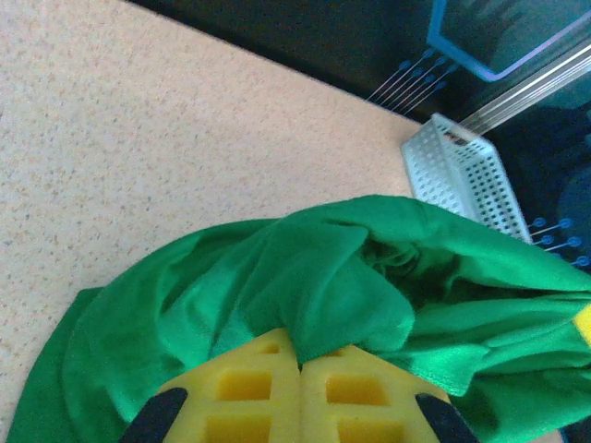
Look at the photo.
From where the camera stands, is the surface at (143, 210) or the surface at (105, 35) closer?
surface at (143, 210)
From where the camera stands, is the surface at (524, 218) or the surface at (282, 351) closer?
surface at (282, 351)
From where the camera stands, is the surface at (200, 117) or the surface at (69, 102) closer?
surface at (69, 102)
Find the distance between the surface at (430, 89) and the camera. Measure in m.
0.699
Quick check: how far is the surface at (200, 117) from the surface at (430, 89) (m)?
0.482
